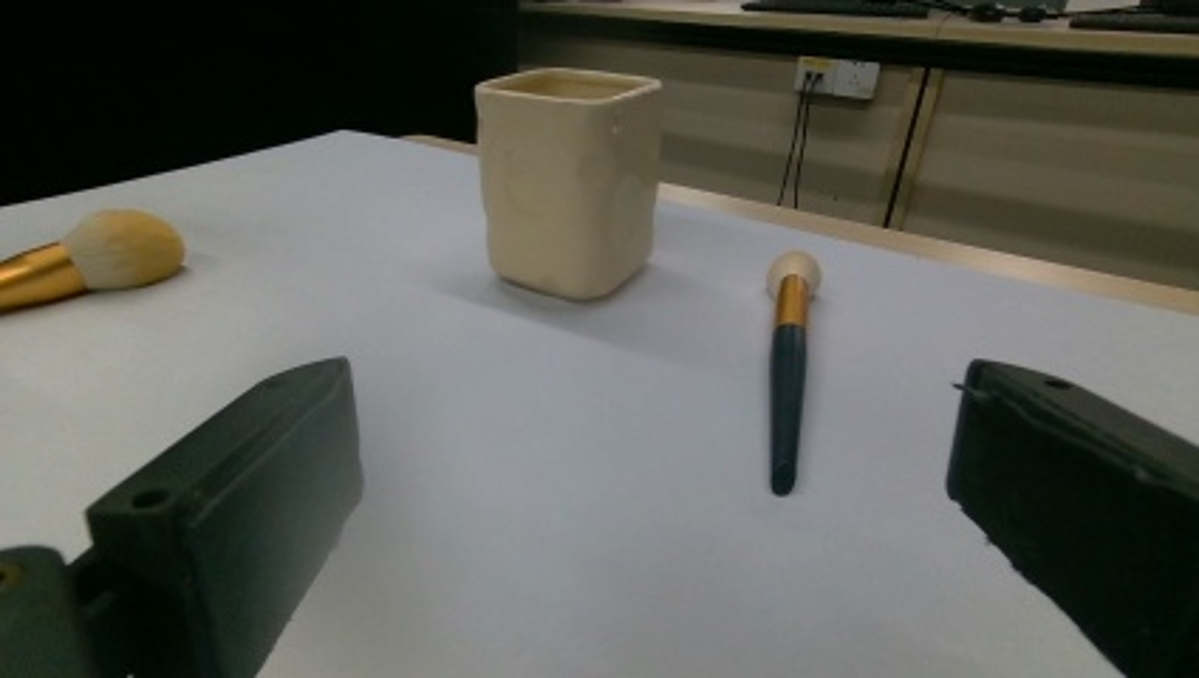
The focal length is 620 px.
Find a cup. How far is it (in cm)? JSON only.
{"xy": [566, 120], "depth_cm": 28.5}
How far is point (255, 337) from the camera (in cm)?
30.8
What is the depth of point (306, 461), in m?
0.073
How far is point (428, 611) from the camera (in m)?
0.181
